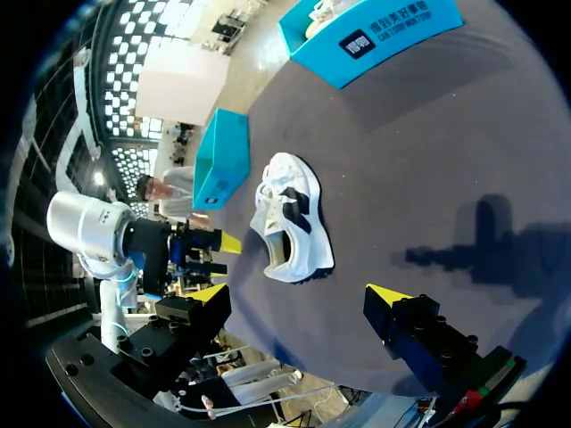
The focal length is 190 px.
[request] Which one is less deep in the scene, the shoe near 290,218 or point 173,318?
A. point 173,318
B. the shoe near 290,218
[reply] A.
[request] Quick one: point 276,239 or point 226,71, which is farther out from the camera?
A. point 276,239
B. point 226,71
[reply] B.
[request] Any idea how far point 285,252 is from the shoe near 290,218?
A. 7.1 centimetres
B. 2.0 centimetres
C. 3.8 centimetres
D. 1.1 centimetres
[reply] A.
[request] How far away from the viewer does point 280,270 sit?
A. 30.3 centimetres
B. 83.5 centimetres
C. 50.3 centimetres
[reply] A.
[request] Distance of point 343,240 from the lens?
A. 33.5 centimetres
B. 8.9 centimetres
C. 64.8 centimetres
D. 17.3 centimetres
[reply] A.
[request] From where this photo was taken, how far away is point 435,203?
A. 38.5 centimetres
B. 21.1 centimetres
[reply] B.
